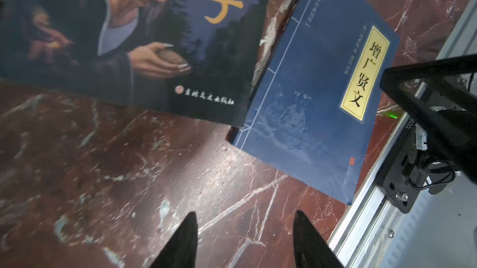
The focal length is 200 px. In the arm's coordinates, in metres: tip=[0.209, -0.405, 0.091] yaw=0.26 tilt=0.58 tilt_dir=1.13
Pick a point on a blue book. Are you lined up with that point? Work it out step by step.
Blue book: at (310, 118)
Going straight down, the gripper lands at: (210, 169)
Offset right in the picture ≈ 0.093 m
Offset up in the picture ≈ 0.037 m
Picture right, in the arm's axes = (cos(yaw), sin(yaw)) = (cos(0.26), sin(0.26)) = (0.966, 0.257)
Picture up, in the arm's axes = (-sin(yaw), cos(yaw)) = (-0.257, 0.966)
Move = offset right × picture right + offset up × picture up = 0.093 × (0.966, 0.257) + 0.037 × (-0.257, 0.966) = (0.080, 0.060) m
Target = tip + move = (0.209, -0.405) + (0.080, 0.060) = (0.289, -0.345) m
Length of the move = √(0.080² + 0.060²) = 0.100 m
Lined up (within 0.02 m)? 0.100 ≥ 0.02, so no
